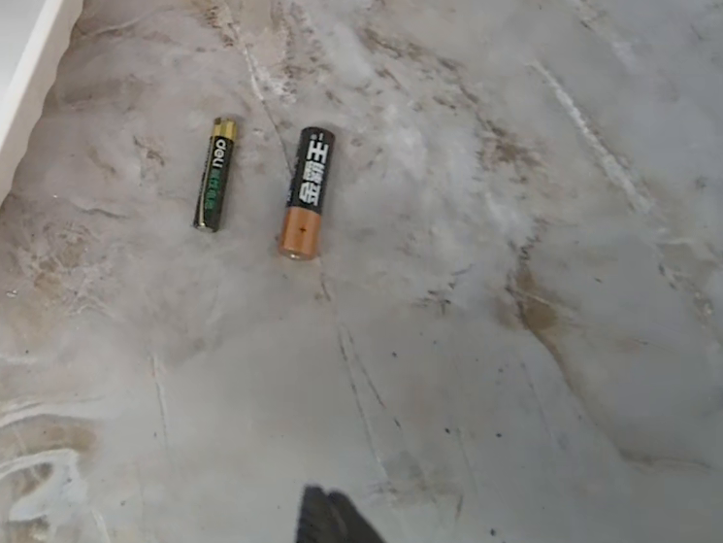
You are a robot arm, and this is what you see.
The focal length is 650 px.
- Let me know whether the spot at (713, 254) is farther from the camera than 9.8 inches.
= Yes
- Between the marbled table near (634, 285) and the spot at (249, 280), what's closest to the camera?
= spot at (249, 280)
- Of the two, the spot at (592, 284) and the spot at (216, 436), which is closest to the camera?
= spot at (216, 436)
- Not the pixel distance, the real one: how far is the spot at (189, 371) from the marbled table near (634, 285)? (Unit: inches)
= 6.9
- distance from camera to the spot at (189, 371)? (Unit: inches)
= 9.7
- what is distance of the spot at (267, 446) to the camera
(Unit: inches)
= 9.9
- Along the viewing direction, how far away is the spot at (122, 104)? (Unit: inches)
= 10.0
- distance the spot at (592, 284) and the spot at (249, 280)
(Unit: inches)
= 5.2
